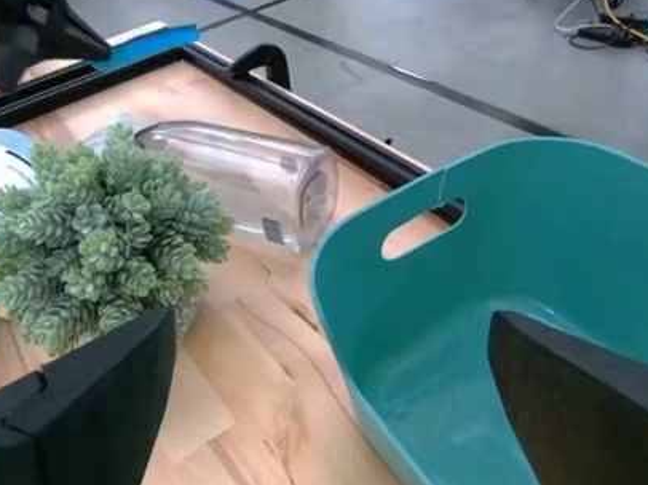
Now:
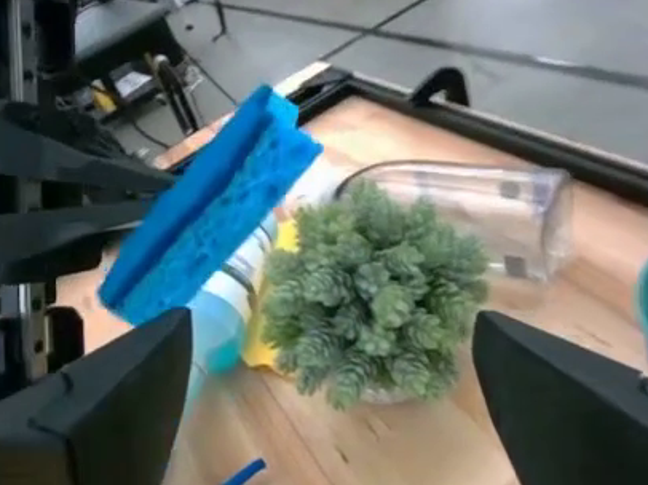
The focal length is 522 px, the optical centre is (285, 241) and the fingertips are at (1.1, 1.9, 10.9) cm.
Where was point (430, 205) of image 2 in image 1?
[174, 157]
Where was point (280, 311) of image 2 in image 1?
out of view
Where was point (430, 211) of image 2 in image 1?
[172, 163]
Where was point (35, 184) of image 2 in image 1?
out of view
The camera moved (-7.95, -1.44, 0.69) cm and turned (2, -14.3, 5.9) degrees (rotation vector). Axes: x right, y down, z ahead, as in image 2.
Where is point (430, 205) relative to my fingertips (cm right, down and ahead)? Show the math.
Match in image 1: (174, 157)
Lens distortion: small
Without the rotation = (174, 157) rotated by (-2, 14.3, -5.9) degrees = (299, 182)
Shift in x = 299 - 430 = -131 px
Pixels from centre = 299 - 285 = 14 px
Depth = (focal length * move right - pixels from centre * move ahead) / shift = (522 * (-7.95) - 14 * 0.69) / (-131) = (-4149.9 - 9.66) / (-131) = -4159.56 / (-131) = 31.8 cm
Right of the camera = (x - centre x) * depth / focal length = (430 - 285) * 31.8 / 522 = 8.8 cm
Down from the camera = (y - centre y) * depth / focal length = (205 - 241) * 31.8 / 522 = -2.2 cm
From the fingertips = (right, down, depth) - fingertips = (8.8, -2.2, 31.8) - (1.1, 1.9, 10.9) = (7.7, -4.1, 20.9) cm
Would closing now pinch that exact spot? no
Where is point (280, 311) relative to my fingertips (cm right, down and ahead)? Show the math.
Match in image 1: out of view, so can't triangulate
Estimated depth ≈ 30.1 cm
Right of the camera = (x - centre x) * depth / focal length = (280 - 285) * 30.1 / 522 = -0.3 cm
Down from the camera = (y - centre y) * depth / focal length = (311 - 241) * 30.1 / 522 = 4.0 cm
From the fingertips = (right, down, depth) - fingertips = (-0.3, 4.0, 30.1) - (1.1, 1.9, 10.9) = (-1.4, 2.1, 19.2) cm
Would closing now pinch that exact spot? no
